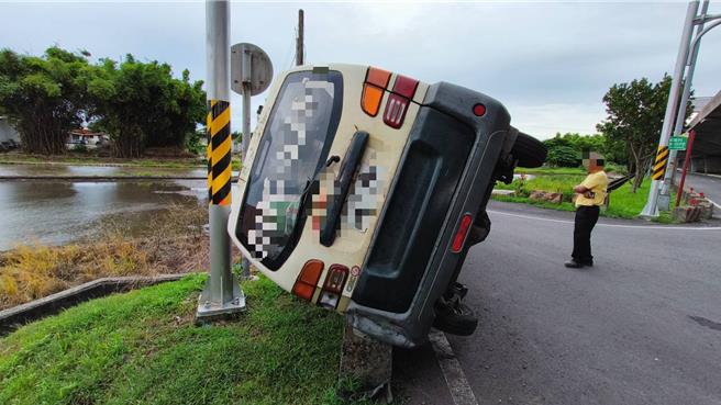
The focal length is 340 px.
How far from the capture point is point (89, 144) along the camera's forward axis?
35.1 metres

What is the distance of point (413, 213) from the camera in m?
1.79

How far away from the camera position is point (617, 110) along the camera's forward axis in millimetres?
13055

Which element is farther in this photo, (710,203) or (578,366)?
(710,203)

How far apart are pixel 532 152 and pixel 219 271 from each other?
276 cm

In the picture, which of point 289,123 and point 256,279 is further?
point 256,279

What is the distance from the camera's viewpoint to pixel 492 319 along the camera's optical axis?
3.28 m

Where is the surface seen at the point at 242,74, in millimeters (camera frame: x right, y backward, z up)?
(-1169, -3365, 1272)

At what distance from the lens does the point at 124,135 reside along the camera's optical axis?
26031 millimetres

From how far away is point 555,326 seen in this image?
3.19 meters

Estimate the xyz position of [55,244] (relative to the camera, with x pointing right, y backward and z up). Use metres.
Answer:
(-5.18, -5.78, -0.71)

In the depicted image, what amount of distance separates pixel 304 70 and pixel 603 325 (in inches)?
139

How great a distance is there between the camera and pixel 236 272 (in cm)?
410

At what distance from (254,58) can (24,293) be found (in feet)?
12.1

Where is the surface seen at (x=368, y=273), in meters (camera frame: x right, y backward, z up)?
(0.04, -1.79, -0.38)

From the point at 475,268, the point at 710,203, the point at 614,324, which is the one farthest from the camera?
the point at 710,203

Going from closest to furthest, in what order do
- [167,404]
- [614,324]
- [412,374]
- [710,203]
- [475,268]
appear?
[167,404], [412,374], [614,324], [475,268], [710,203]

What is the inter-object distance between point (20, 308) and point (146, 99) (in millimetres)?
25981

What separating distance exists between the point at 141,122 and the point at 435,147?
30.6 m

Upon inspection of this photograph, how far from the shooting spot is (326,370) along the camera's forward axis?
2.32 metres

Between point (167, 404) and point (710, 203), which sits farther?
point (710, 203)

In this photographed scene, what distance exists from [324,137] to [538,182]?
588 inches

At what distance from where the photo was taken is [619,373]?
2535mm
